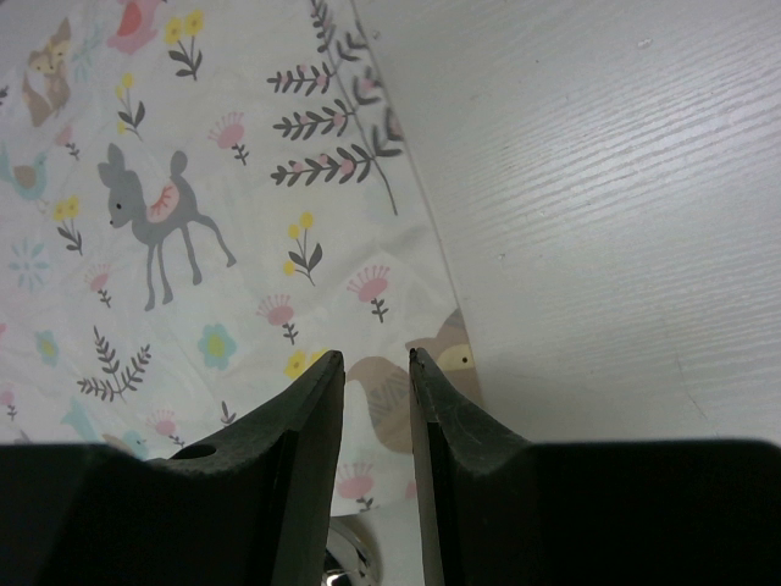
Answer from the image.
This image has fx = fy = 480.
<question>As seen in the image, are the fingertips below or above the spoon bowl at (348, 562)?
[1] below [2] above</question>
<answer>[2]</answer>
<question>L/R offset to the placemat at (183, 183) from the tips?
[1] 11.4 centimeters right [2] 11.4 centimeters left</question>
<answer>[2]</answer>
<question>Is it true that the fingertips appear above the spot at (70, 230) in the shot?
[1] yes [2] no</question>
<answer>[2]</answer>
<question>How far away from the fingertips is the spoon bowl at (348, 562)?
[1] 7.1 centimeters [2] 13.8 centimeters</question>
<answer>[2]</answer>
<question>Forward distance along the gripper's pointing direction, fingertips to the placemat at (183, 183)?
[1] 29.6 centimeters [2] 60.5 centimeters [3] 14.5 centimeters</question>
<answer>[3]</answer>
